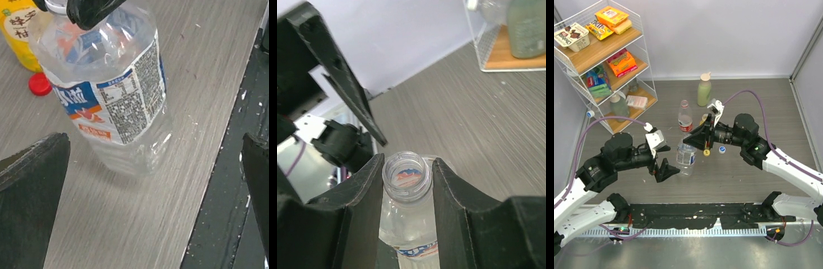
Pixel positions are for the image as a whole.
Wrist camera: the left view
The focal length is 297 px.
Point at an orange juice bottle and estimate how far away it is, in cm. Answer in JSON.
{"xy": [5, 0], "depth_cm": 28.8}
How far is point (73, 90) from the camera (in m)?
0.16
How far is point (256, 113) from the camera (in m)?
0.44
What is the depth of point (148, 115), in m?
0.20
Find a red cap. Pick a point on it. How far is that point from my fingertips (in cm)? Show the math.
Where the fingertips would meet: at (155, 139), depth ≈ 14.9 cm
Red cap: at (38, 83), depth ≈ 40.7 cm
Ahead = object depth - fingertip depth = 40.7 - 14.9 = 25.8 cm
Right of the fingertips ≈ -16.8 cm
Down from the fingertips ≈ -4.6 cm
Straight-line distance = sqrt(ahead^2 + right^2 + down^2) = sqrt(25.8^2 + (-16.8)^2 + (-4.6)^2) = 31.1 cm
